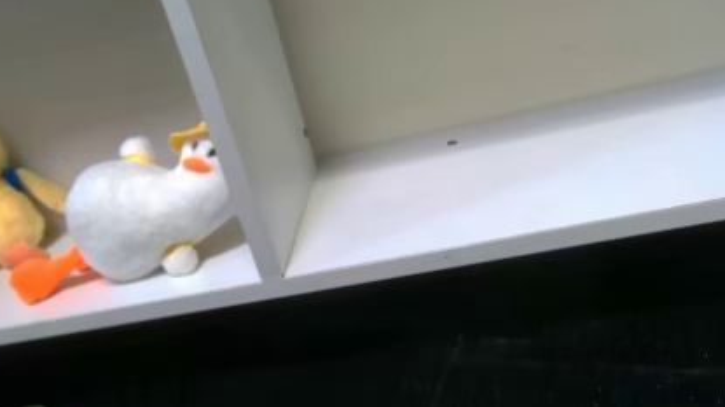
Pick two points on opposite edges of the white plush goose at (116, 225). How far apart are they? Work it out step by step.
Physical size ≈ 7.4 cm
Opposite edges: (105, 163), (127, 280)
Size in pixels = √((127 − 105)² + (280 − 163)²) = 119 px
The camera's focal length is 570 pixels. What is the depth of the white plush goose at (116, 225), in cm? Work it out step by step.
Distance = focal length × physical size / size in pixels = 570 × 7.4 / 119 = 35.4 cm
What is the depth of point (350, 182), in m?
0.421
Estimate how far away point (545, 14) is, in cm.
42.4
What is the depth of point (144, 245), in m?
0.349
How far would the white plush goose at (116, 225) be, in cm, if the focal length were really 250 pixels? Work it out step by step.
Distance = focal length × physical size / size in pixels = 250 × 7.4 / 119 = 15.5 cm
